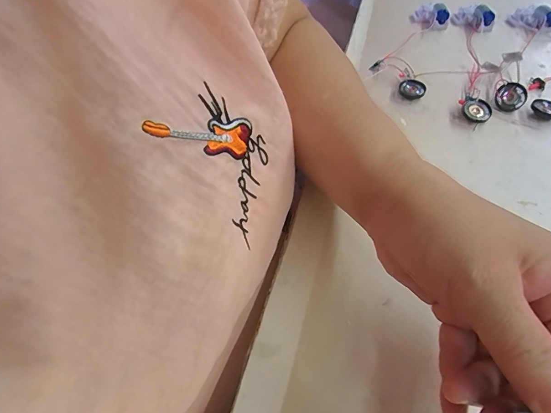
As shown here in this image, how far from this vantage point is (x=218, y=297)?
0.186 m

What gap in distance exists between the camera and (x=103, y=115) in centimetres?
14.8

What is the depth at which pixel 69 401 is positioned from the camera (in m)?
0.165

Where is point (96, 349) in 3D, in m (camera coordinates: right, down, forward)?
(-0.080, 0.065, 0.172)

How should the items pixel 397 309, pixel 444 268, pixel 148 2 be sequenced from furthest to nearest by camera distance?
pixel 397 309
pixel 148 2
pixel 444 268

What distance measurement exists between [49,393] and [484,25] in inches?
19.87

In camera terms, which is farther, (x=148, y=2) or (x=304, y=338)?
(x=304, y=338)

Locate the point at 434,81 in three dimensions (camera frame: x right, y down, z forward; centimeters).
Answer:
(15.9, -12.5, 34.0)

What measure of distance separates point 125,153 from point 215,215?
0.164ft

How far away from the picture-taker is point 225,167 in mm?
187

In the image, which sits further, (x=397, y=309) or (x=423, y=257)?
(x=397, y=309)

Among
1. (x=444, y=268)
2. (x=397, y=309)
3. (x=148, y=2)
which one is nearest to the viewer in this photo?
(x=444, y=268)

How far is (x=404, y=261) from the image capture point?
14.9 cm

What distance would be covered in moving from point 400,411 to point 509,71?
0.340 m

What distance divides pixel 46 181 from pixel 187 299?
7.8 centimetres

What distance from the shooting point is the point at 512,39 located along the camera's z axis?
384 mm

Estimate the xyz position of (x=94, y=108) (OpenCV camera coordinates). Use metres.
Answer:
(-0.069, -0.038, 0.147)

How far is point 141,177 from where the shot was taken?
159 millimetres

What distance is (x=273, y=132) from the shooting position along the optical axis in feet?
0.682

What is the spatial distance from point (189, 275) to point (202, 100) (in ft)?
0.278

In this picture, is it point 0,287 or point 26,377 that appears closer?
point 0,287

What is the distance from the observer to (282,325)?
8.62 inches

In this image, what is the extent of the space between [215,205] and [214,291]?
0.142 ft
